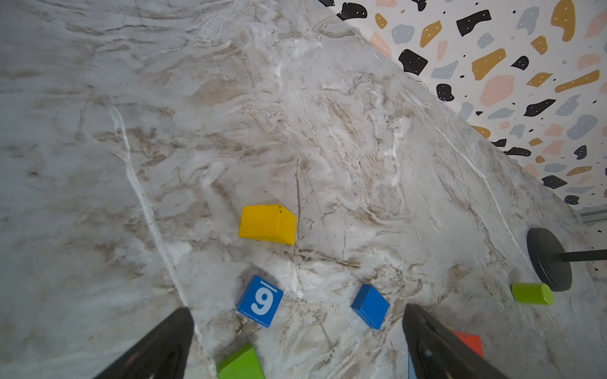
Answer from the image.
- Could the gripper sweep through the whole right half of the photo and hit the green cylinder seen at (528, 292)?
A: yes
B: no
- A: yes
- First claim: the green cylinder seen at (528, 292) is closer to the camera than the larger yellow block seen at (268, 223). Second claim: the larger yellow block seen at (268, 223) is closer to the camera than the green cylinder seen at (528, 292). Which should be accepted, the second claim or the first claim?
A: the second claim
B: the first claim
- A: the second claim
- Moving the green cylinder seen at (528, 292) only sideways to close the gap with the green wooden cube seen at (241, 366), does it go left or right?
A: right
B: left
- B: left
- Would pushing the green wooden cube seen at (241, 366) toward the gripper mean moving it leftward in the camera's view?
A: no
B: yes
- A: no
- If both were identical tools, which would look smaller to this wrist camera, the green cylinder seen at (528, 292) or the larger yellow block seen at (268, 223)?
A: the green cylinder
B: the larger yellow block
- A: the green cylinder
